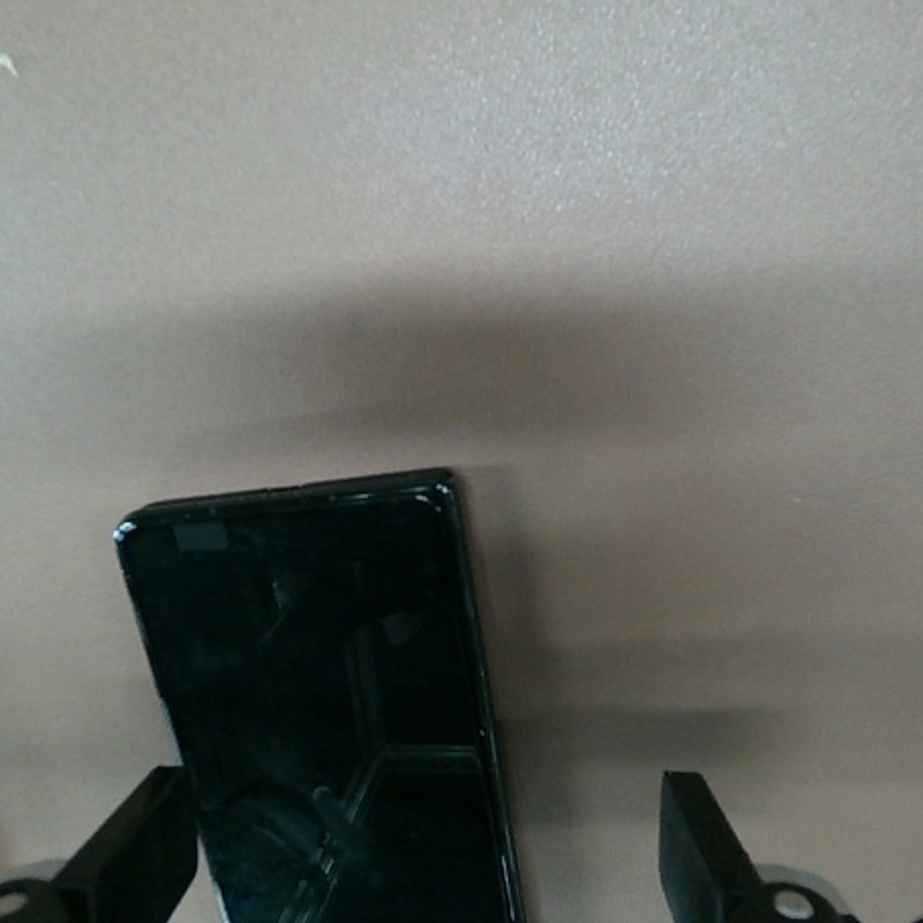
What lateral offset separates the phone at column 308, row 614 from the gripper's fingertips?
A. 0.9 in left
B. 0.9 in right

A. 0.9 in left

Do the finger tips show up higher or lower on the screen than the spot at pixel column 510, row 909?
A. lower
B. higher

B. higher

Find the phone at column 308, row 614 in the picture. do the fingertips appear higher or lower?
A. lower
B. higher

A. lower

